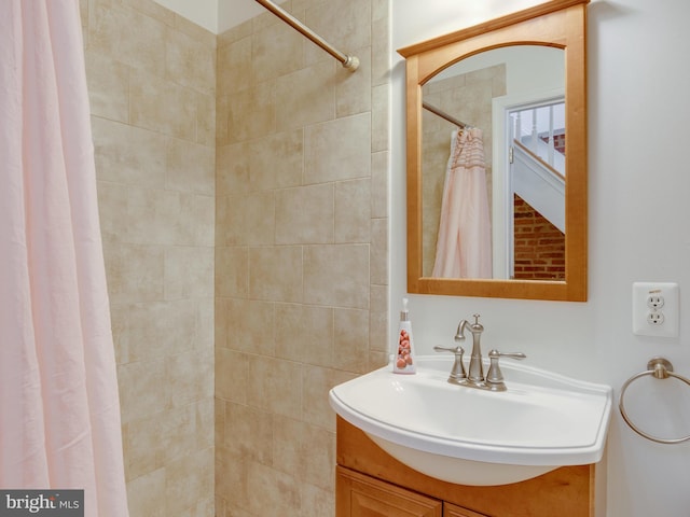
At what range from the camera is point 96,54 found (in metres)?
1.59

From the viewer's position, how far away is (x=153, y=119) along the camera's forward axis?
5.85ft

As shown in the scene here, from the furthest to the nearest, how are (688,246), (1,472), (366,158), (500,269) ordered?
(366,158), (500,269), (688,246), (1,472)

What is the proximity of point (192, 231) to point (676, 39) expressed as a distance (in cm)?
181

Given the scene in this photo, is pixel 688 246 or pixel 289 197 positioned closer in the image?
pixel 688 246

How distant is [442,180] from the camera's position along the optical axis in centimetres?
138

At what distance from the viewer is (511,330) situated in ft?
4.06

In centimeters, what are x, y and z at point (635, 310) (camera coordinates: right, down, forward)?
(73, 13, 106)

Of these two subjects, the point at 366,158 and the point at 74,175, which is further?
the point at 366,158

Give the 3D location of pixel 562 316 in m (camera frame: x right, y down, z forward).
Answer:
(0.60, 0.16, 1.16)

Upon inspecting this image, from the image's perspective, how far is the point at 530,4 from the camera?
120 centimetres

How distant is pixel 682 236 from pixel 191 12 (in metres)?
2.07

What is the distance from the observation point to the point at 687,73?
1007 millimetres

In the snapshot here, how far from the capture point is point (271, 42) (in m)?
1.82

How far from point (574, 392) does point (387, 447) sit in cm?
54

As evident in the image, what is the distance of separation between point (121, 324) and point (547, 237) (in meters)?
1.57

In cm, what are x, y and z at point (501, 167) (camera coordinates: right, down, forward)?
(47, -27, 127)

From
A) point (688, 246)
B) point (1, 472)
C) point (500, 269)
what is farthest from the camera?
point (500, 269)

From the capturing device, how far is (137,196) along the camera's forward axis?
1732mm

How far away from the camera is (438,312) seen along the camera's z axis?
1.37m

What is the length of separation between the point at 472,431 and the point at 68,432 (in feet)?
3.00

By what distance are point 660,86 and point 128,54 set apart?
181 cm

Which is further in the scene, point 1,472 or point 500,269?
point 500,269
